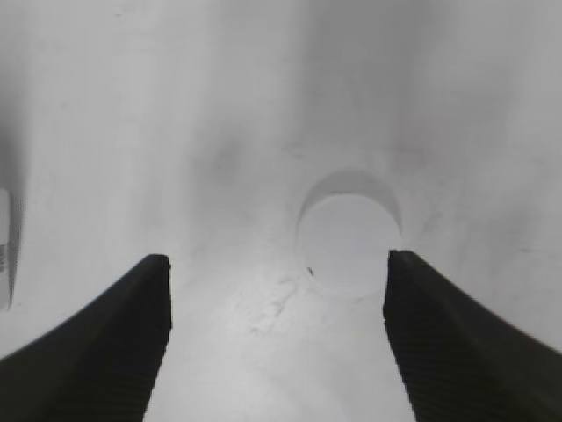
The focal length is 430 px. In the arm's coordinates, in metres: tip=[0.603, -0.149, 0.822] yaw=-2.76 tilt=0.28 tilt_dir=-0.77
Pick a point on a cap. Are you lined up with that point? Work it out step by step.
Cap: at (348, 231)
Where the gripper would land: (288, 249)
Gap right in the picture ≈ 0.021 m
Gap up in the picture ≈ 0.007 m
Picture right, in the arm's axes = (cos(yaw), sin(yaw)) = (cos(-2.76), sin(-2.76)) = (-0.928, -0.372)
Picture up, in the arm's axes = (-sin(yaw), cos(yaw)) = (0.372, -0.928)
Move = gap right * picture right + gap up * picture up = 0.021 * (-0.928, -0.372) + 0.007 * (0.372, -0.928) = (-0.017, -0.014) m
Target = tip + move = (0.603, -0.149) + (-0.017, -0.014) = (0.586, -0.163) m
Length of the move = sqrt((-0.017)^2 + (-0.014)^2) = 0.022 m
Lined up (within 0.02 m)? 0.022 >= 0.02, so no
